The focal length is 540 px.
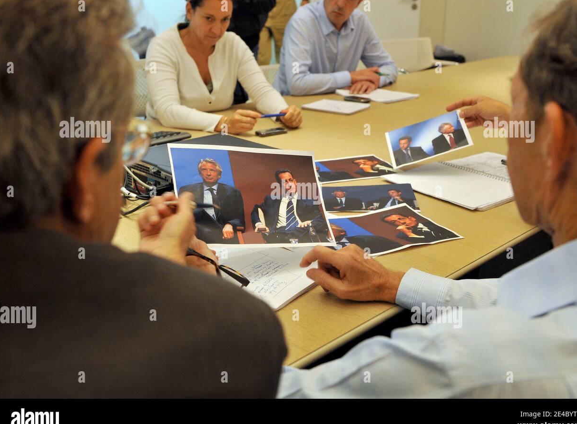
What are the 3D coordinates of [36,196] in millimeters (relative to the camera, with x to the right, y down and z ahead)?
(-228, -14, 495)

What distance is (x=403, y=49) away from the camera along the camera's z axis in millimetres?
3904

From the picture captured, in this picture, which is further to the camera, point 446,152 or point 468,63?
point 468,63

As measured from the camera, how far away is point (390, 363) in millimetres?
642

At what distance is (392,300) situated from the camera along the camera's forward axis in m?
1.03

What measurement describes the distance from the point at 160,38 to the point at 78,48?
2.03 m

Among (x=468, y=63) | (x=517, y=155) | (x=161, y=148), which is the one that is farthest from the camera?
(x=468, y=63)

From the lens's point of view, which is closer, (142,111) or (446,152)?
(446,152)

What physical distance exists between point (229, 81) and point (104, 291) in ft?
7.14

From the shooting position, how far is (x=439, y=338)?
1.99 feet

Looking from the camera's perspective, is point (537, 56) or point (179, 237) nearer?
point (537, 56)

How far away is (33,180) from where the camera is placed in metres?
0.48

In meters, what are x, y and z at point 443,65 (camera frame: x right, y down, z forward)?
(1.10, -1.03, 3.84)

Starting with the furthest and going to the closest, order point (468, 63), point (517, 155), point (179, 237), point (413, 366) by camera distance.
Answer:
1. point (468, 63)
2. point (179, 237)
3. point (517, 155)
4. point (413, 366)

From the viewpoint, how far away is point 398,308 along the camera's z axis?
102 cm

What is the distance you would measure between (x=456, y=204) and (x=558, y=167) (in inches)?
33.1

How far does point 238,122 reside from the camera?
2.08m

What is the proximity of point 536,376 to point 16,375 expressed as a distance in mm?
516

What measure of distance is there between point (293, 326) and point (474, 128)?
1.56 meters

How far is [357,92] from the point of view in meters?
2.82

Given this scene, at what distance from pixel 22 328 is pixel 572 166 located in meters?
0.62

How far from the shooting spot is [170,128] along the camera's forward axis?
226 cm

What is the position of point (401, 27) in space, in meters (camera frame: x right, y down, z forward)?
(1.21, -1.98, 5.83)
